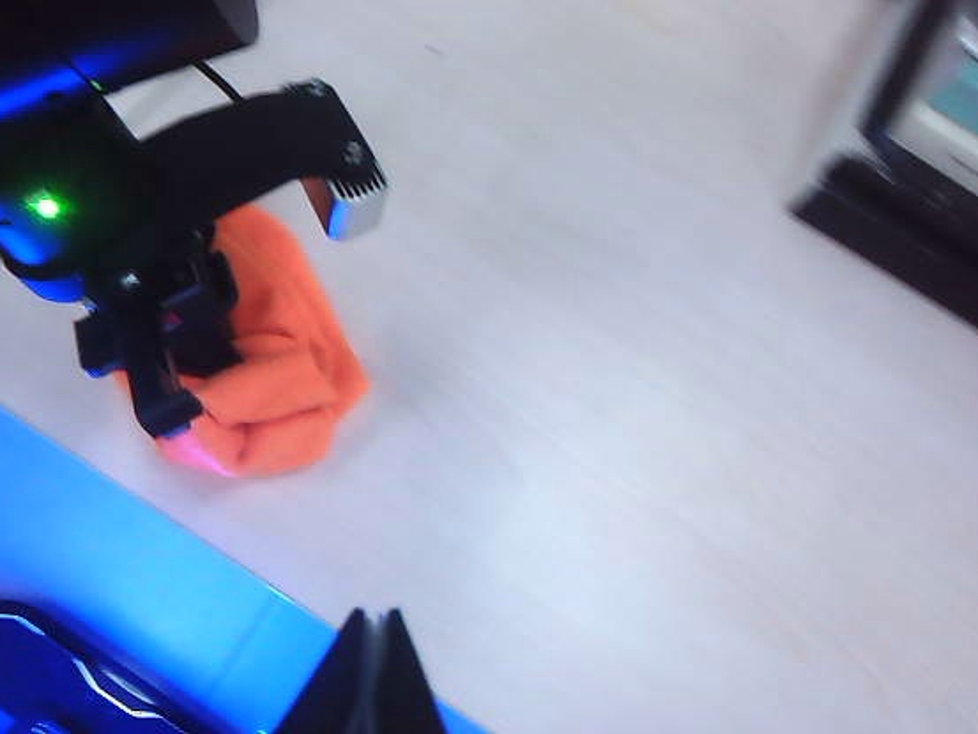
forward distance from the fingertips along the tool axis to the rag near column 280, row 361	206 mm
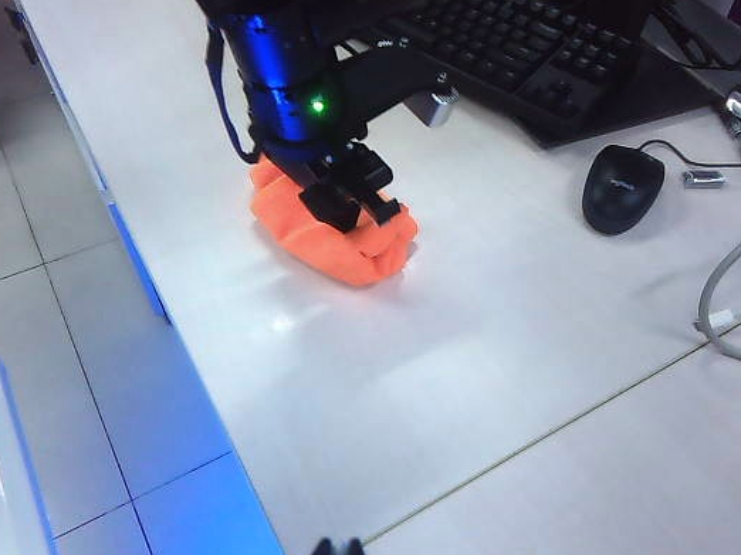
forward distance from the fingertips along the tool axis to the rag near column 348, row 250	361 mm
